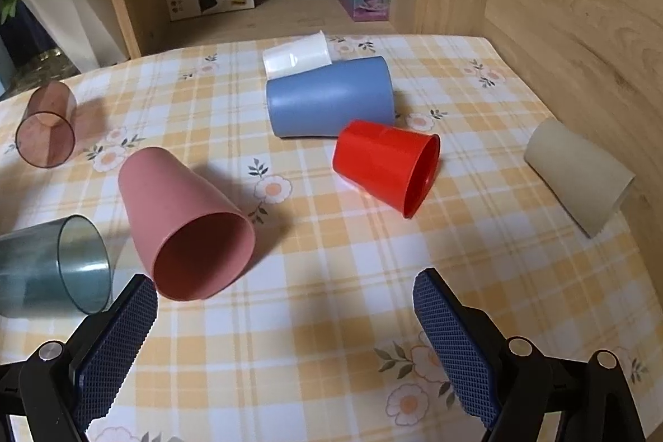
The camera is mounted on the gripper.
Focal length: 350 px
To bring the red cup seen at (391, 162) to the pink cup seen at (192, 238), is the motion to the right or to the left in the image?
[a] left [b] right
[a]

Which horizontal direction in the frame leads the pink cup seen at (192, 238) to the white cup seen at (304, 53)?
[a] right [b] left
[a]

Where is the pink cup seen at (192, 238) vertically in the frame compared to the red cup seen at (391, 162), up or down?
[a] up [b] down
[b]

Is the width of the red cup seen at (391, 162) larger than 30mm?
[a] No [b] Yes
[b]

